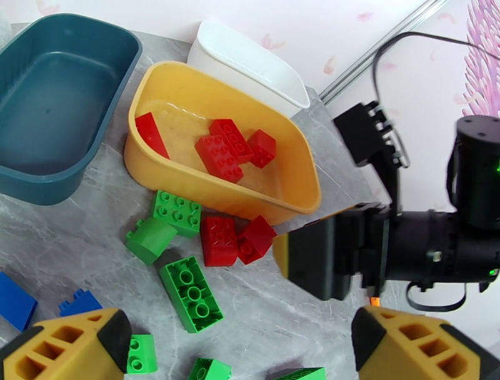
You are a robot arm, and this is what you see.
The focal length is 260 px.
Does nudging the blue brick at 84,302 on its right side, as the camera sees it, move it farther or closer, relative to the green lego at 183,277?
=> Farther
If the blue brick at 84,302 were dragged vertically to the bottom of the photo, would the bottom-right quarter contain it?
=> No
